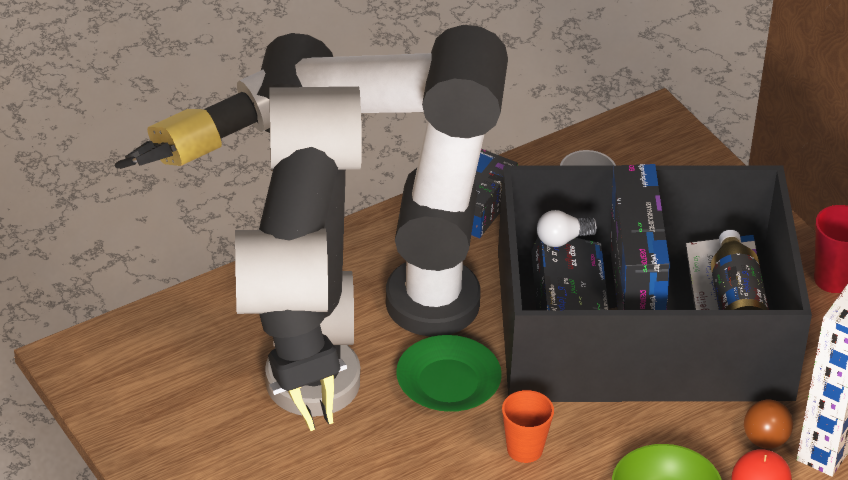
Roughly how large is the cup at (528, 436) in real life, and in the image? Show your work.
Real size ≈ 9.7 cm
Edges: (528, 390), (528, 462)
Size in the image = 462 - 390 = 72 px
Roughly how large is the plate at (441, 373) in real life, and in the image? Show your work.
Real size ≈ 14.6 cm
Edges: (396, 373), (501, 373)
Size in the image = 501 - 396 = 105 px
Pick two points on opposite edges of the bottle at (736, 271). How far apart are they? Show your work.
Real size ≈ 6.6 cm
Edges: (712, 276), (759, 267)
Size in the image = √((759 - 712)² + (276 - 267)²) = 48 px
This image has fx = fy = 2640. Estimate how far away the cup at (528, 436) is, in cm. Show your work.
Distance from the camera = focal length · real size / size in the image = 2640 · 9.7 / 72 = 355.7 cm
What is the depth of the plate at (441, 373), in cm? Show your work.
Distance from the camera = focal length · real size / size in the image = 2640 · 14.6 / 105 = 367.1 cm
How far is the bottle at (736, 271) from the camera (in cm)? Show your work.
Distance from the camera = focal length · real size / size in the image = 2640 · 6.6 / 48 = 363.0 cm
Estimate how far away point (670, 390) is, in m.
3.65
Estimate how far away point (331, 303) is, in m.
3.50
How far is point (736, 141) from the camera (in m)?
5.36
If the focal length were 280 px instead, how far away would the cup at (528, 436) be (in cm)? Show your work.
Distance from the camera = focal length · real size / size in the image = 280 · 9.7 / 72 = 37.7 cm
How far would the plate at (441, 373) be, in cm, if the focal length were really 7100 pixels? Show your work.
Distance from the camera = focal length · real size / size in the image = 7100 · 14.6 / 105 = 987.2 cm
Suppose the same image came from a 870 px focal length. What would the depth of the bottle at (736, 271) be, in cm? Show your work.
Distance from the camera = focal length · real size / size in the image = 870 · 6.6 / 48 = 119.6 cm
